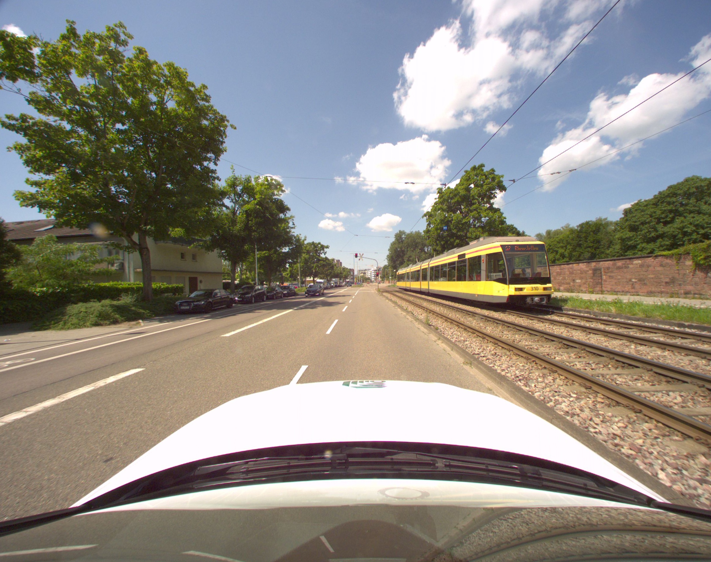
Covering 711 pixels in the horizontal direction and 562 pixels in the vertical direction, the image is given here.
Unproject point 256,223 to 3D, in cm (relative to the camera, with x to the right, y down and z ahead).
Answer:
(-1042, -554, 2671)

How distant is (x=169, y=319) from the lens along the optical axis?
13.9 metres

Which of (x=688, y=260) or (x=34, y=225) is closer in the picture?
(x=688, y=260)

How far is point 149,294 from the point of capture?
1603cm

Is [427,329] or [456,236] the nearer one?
[427,329]

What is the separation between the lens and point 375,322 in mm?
9764

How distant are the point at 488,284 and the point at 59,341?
642 inches

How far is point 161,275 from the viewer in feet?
88.1

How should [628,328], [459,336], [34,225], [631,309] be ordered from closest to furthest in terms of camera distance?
[459,336] → [628,328] → [631,309] → [34,225]

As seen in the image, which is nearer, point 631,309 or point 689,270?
point 631,309

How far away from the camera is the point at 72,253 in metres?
15.2

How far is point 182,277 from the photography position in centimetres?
2957

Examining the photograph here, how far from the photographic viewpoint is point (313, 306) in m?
17.5

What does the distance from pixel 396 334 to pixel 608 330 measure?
17.5 ft

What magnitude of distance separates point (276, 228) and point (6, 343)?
2068cm

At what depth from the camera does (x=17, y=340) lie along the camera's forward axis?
28.9 feet

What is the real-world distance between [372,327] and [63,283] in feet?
58.4

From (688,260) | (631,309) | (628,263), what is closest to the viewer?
(631,309)

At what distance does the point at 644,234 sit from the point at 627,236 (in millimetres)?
2835

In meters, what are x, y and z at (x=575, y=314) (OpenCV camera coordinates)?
(7.95, 1.27, 9.85)

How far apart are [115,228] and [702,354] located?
857 inches

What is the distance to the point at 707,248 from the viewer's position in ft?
36.1

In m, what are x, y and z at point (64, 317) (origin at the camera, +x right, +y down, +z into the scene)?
(-12.63, 1.60, 11.35)
